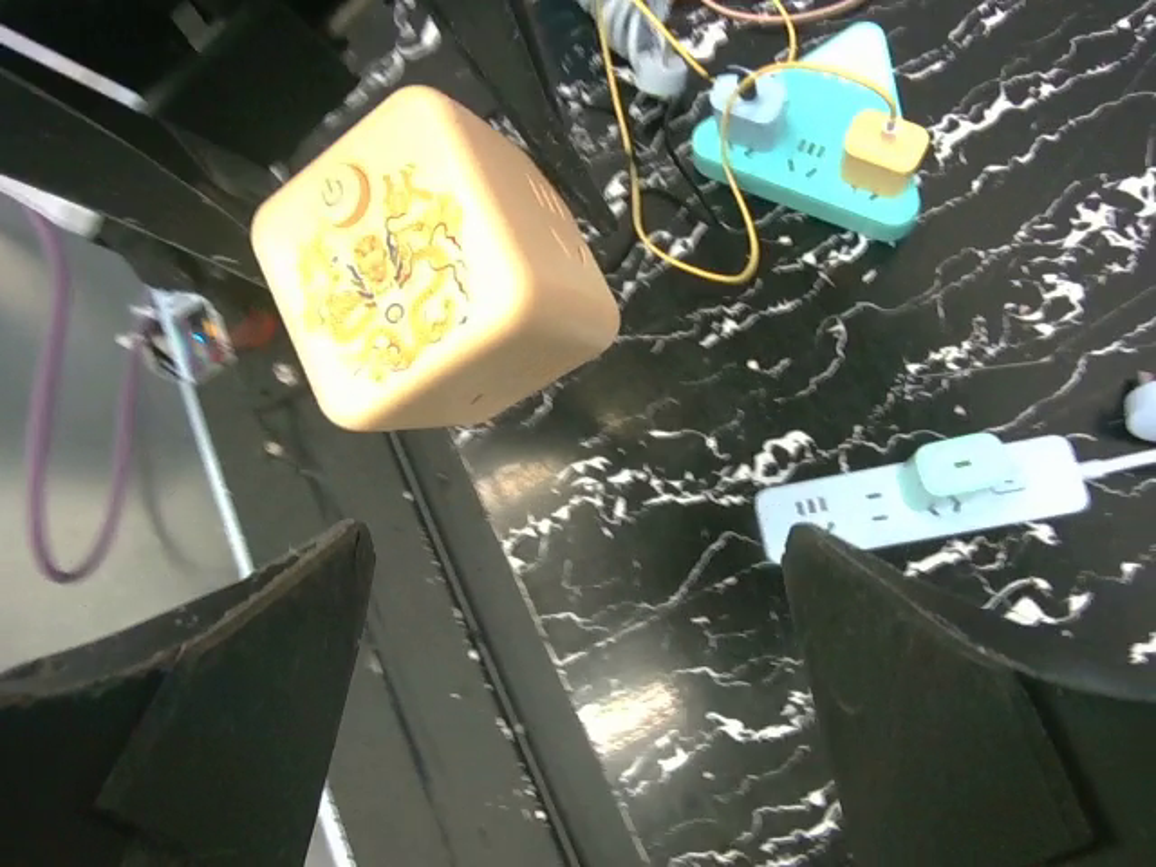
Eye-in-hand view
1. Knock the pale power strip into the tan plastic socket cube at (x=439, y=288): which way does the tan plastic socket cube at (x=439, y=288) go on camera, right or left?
left
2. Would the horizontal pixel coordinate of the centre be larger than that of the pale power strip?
no
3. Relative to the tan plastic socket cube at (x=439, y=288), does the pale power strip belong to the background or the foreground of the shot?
the background
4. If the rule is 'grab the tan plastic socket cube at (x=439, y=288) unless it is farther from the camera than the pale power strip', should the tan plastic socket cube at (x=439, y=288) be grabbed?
yes
